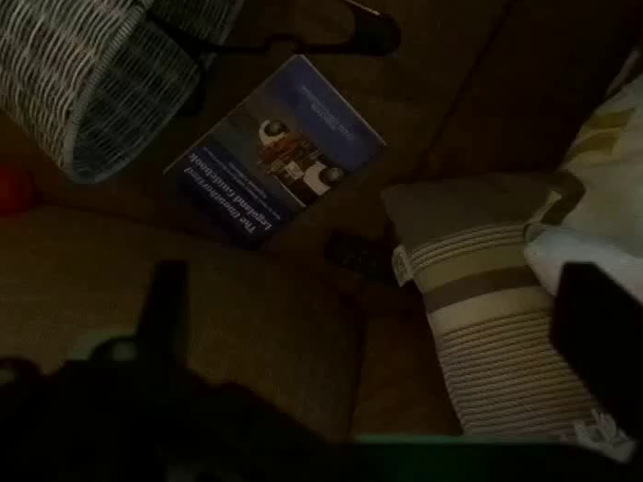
**Question:** Locate a striped pillow with one point. If something is missing from the image, reply absent.
**Answer:** (494, 325)

**Question:** What's nearer the camera in this picture, the spot at (81, 37) or the Legoland guidebook @ (281, 149)? Reply in plain English. If something is missing from the image, reply absent.
**Answer:** Between the spot at (81, 37) and the Legoland guidebook @ (281, 149), the lens is nearest to the spot at (81, 37).

